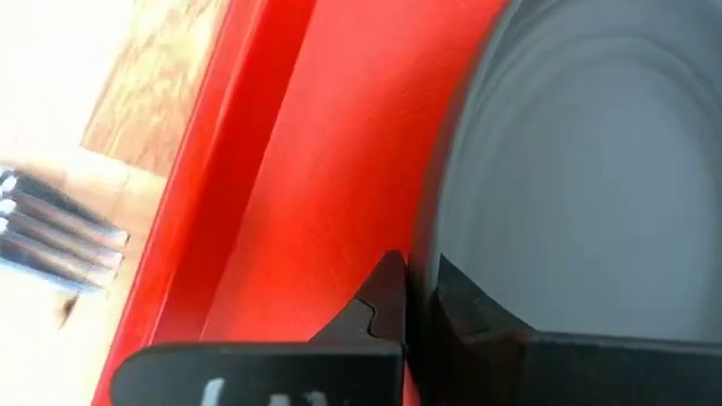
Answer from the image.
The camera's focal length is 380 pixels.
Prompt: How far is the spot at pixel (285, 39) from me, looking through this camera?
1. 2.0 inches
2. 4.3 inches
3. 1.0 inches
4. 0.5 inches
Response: 2

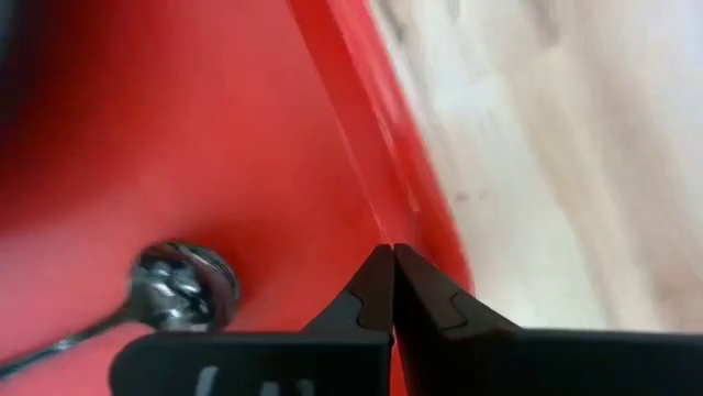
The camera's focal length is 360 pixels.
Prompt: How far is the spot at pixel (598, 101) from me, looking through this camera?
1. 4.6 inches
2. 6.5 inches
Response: 1

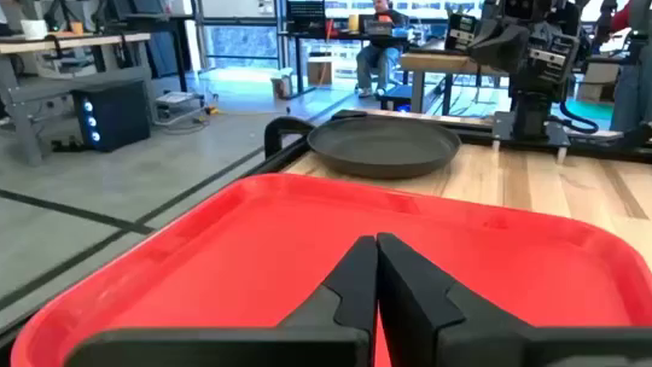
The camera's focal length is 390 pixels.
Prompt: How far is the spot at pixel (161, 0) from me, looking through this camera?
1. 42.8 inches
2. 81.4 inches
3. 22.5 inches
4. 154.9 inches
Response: 4

